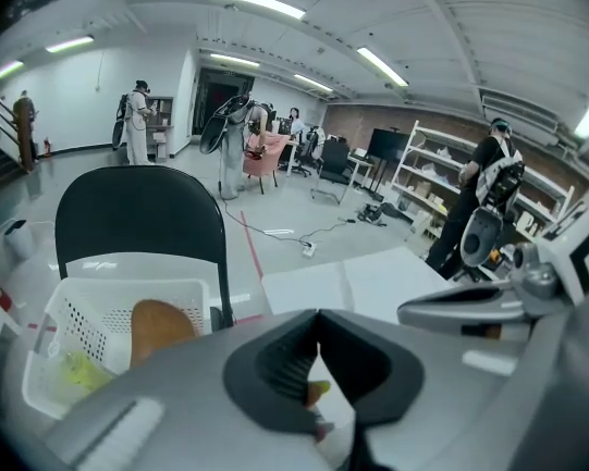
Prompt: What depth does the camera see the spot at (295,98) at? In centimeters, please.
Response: 465.1 cm

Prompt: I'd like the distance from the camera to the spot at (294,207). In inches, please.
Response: 85.6 in

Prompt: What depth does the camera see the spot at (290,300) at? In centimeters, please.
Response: 51.2 cm

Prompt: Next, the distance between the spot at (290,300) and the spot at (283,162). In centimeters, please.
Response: 424.9 cm

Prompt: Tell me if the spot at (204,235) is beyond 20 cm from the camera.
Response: yep

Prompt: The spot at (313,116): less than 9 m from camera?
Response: yep

